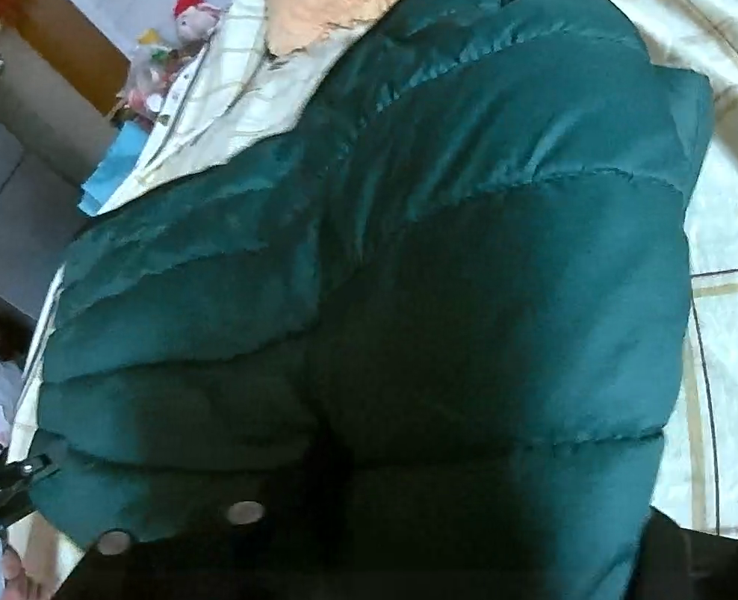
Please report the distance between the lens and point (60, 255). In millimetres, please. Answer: 1484mm.
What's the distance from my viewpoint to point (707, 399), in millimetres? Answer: The depth is 121mm.
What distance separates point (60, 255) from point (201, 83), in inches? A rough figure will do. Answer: ~41in
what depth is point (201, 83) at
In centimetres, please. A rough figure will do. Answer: It's roughly 92cm from the lens.
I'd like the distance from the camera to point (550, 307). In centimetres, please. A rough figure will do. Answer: The depth is 8cm.
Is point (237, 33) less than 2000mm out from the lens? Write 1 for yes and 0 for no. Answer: 1
